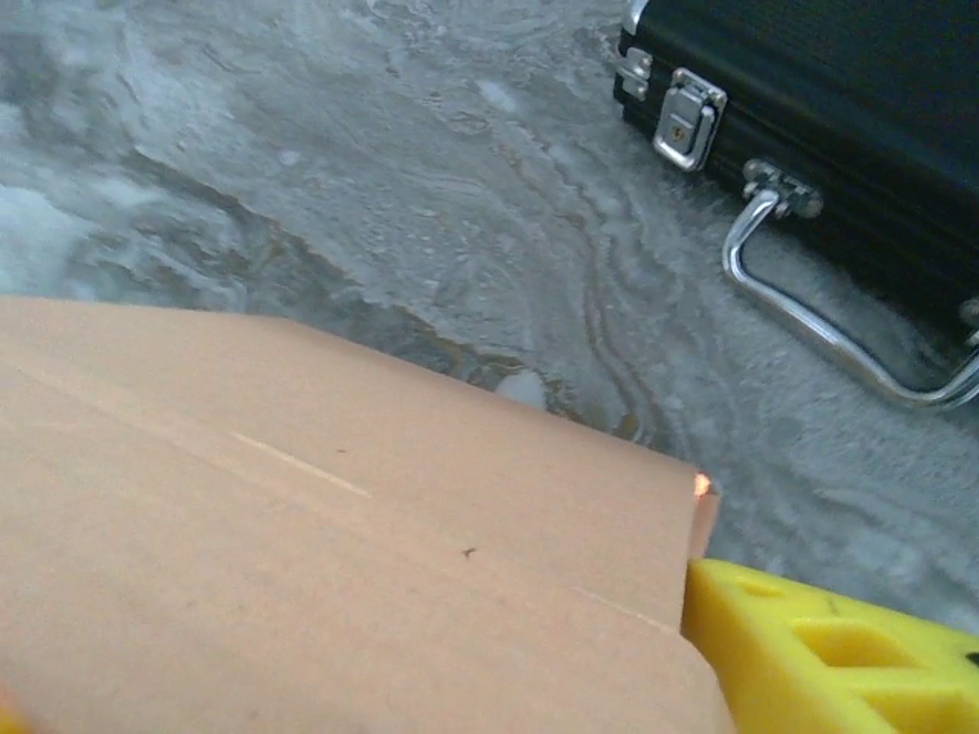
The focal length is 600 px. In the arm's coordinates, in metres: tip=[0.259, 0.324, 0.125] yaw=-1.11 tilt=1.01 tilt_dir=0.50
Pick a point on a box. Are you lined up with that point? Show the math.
Box: at (308, 535)
Spot straight below the gripper: (498, 593)
Gap right in the image ≈ -0.022 m
Gap up in the image ≈ 0.002 m
Image right, in the arm's axes = (cos(yaw), sin(yaw)) = (cos(-1.11), sin(-1.11)) = (0.445, -0.896)
Image up, in the arm's axes = (-sin(yaw), cos(yaw)) = (0.896, 0.445)
Move = gap right × image right + gap up × image up = -0.022 × (0.445, -0.896) + 0.002 × (0.896, 0.445) = (-0.008, 0.021) m
Goal = tip + move = (0.259, 0.324) + (-0.008, 0.021) = (0.251, 0.345) m
Length of the move = √((-0.008)² + 0.021²) = 0.022 m
Lined up (within 0.02 m)? 0.022 ≥ 0.02, so no
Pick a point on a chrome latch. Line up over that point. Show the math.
Chrome latch: at (687, 121)
Spot straight below the gripper: (498, 593)
Gap right in the image ≈ 0.079 m
Gap up in the image ≈ 0.201 m
Image right, in the arm's axes = (cos(yaw), sin(yaw)) = (cos(-1.11), sin(-1.11)) = (0.445, -0.896)
Image up, in the arm's axes = (-sin(yaw), cos(yaw)) = (0.896, 0.445)
Move = gap right × image right + gap up × image up = 0.079 × (0.445, -0.896) + 0.201 × (0.896, 0.445) = (0.215, 0.019) m
Goal = tip + move = (0.259, 0.324) + (0.215, 0.019) = (0.474, 0.343) m
Length of the move = √(0.215² + 0.019²) = 0.216 m
Lined up before moving (within 0.02 m)? 0.216 ≥ 0.02, so no
